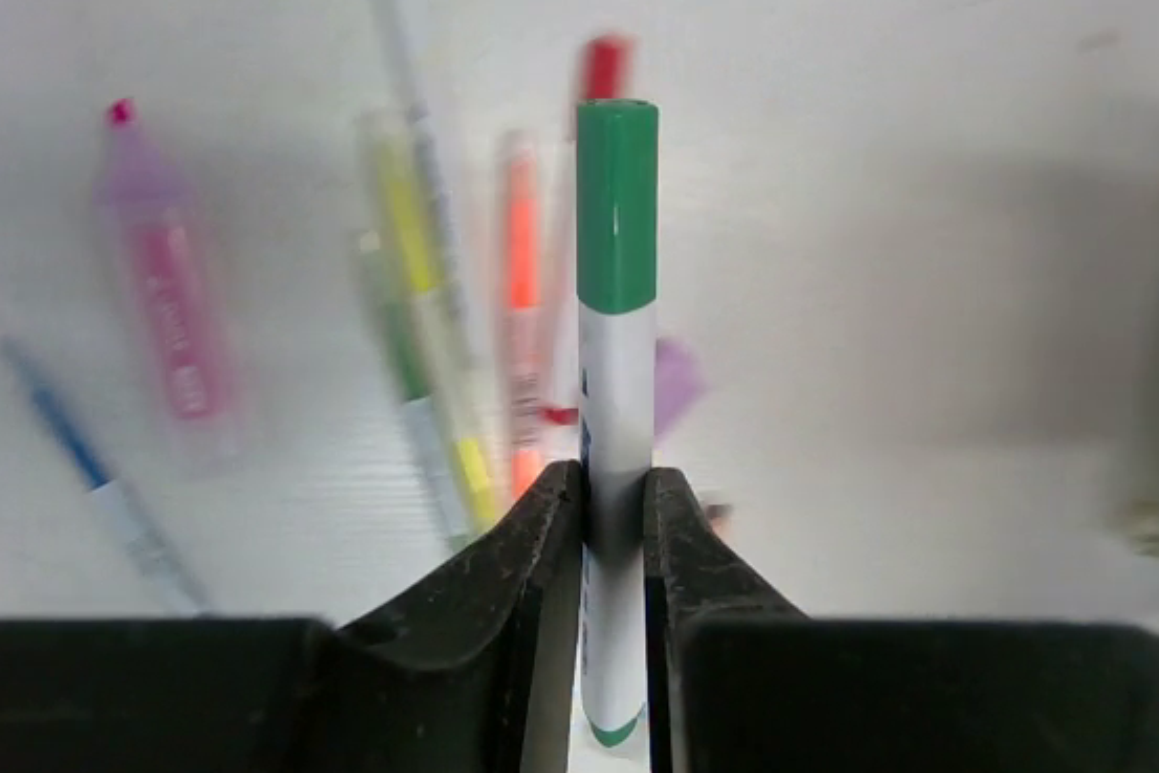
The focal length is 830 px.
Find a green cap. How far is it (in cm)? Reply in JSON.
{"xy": [617, 130], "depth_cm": 11.8}
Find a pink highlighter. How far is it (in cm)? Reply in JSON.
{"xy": [143, 193], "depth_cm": 21.4}
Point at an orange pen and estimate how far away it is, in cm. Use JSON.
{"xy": [525, 283], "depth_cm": 26.2}
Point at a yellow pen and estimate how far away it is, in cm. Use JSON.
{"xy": [384, 133], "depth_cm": 23.9}
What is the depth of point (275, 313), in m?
0.24
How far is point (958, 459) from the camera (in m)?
0.34
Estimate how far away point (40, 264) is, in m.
0.22
